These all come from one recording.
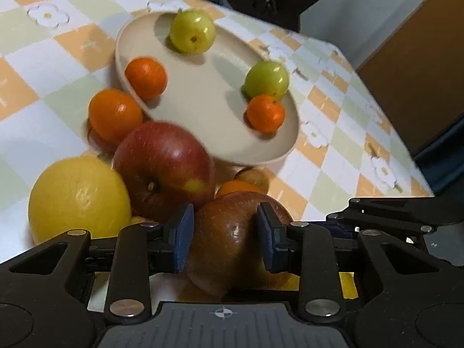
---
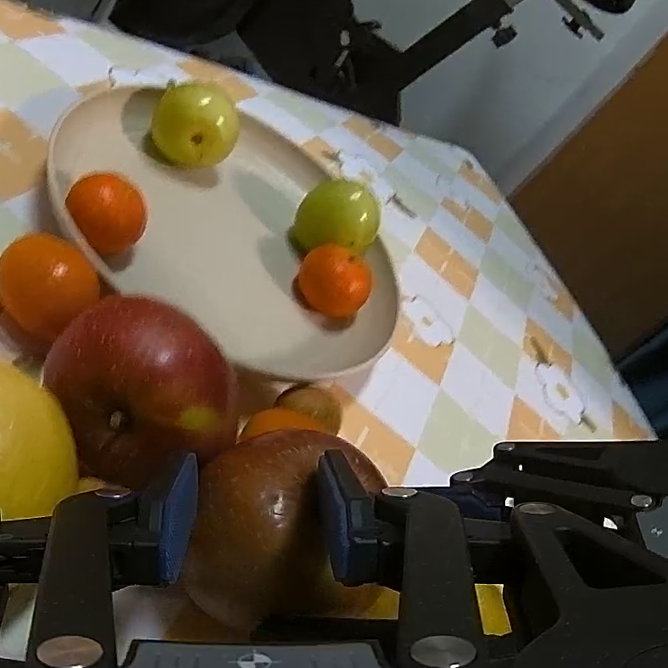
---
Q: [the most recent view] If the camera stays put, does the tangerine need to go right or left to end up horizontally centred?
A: right
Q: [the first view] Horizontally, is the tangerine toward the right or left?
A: left
